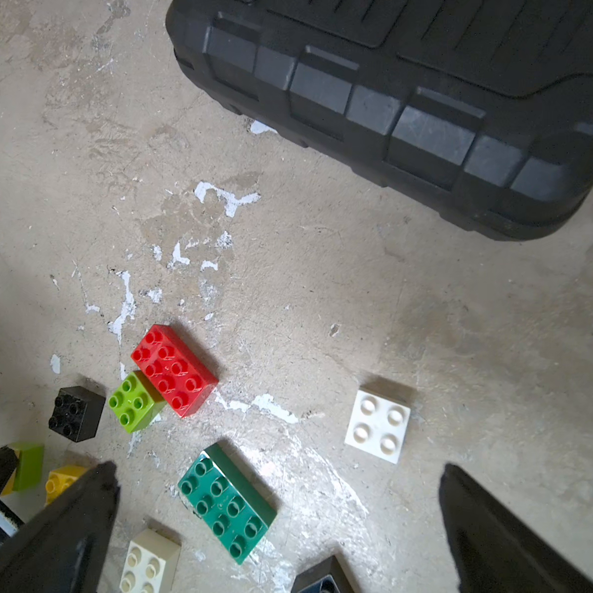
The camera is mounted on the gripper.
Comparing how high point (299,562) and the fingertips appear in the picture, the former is lower.
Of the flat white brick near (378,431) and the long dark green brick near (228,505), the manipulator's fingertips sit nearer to the flat white brick.
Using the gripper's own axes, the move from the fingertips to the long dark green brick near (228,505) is 2.9 cm left, 12.6 cm down and 7.6 cm forward.
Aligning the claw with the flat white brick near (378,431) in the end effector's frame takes 6.4 cm right and 7.1 cm down.
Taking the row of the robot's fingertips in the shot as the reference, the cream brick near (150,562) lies below it.
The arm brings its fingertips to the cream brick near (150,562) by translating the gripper 8.5 cm left, 17.2 cm down and 6.7 cm forward.
